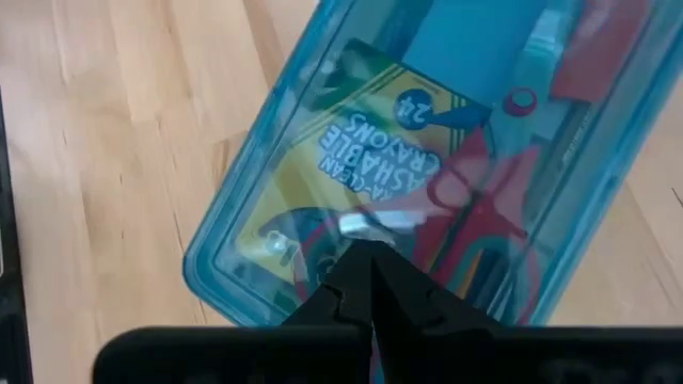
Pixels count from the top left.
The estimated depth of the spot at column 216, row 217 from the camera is 14.0 cm.
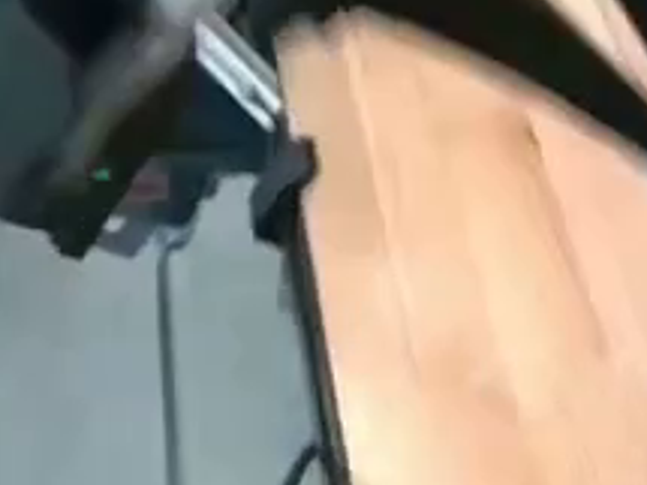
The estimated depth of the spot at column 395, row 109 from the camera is 47.1 cm.
